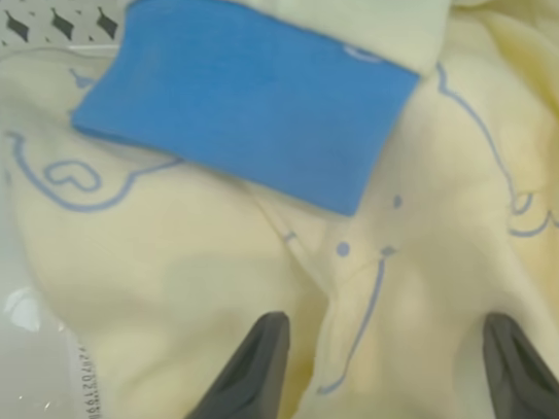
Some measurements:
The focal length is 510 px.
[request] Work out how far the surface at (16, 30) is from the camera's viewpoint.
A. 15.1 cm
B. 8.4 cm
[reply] A. 15.1 cm
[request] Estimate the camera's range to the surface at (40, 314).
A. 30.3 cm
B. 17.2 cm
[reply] B. 17.2 cm
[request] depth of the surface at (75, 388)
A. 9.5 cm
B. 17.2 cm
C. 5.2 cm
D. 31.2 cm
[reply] B. 17.2 cm
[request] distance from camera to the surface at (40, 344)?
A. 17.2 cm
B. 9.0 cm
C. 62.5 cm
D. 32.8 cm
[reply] A. 17.2 cm
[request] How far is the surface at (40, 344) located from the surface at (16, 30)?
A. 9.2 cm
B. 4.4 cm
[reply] A. 9.2 cm
